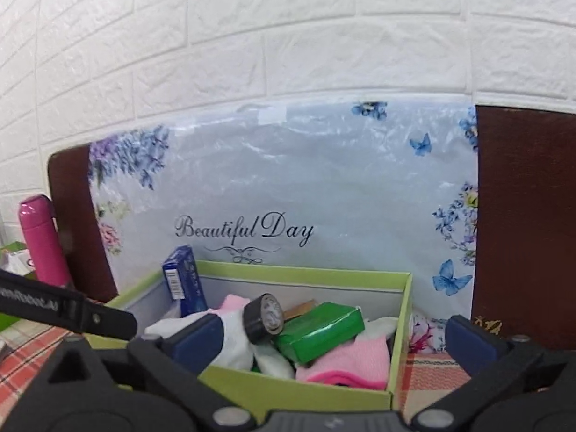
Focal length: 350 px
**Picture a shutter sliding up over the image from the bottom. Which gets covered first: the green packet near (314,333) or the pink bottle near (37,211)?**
The green packet.

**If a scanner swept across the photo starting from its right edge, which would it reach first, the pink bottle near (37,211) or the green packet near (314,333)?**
The green packet.

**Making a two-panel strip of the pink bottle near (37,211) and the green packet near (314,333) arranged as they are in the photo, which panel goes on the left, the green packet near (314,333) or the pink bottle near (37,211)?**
The pink bottle.

